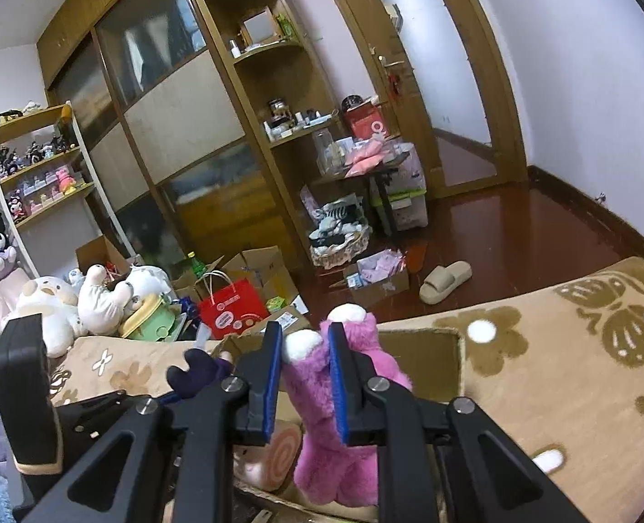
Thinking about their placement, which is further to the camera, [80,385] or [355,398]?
[80,385]

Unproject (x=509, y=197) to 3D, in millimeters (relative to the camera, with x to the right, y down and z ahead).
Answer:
(1198, -398, 1471)

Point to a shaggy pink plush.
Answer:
(329, 416)

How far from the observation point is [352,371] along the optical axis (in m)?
0.086

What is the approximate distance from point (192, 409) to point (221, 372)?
13.2 centimetres

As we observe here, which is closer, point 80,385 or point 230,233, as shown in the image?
point 80,385

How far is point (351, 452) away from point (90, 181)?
2037 mm

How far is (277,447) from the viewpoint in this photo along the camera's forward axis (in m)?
0.220

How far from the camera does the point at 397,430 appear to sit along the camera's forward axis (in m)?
0.060

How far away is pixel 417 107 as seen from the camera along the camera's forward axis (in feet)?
4.846

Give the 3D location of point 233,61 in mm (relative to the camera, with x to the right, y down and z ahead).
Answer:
(-373, -874, 958)

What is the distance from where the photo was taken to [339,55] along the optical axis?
1372 mm

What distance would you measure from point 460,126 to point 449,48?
1.769 ft

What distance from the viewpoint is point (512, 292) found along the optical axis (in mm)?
887

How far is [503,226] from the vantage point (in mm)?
1253

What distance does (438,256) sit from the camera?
1.249 m

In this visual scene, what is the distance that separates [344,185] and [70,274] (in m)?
1.352

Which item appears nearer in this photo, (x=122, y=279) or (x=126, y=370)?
(x=126, y=370)
